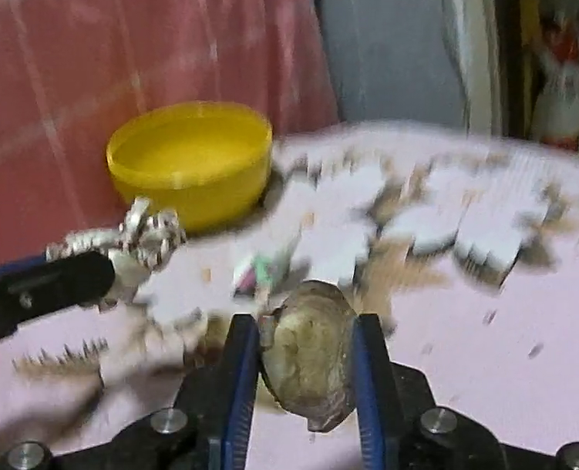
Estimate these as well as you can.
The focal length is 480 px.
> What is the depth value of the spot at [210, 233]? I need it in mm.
366 mm
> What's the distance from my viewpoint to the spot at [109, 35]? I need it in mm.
357 mm
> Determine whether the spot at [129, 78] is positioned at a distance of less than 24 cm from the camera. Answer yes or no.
no
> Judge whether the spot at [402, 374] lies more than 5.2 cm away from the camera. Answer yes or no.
yes
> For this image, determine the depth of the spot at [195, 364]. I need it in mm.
230 mm
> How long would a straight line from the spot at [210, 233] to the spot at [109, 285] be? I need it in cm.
19.8 cm
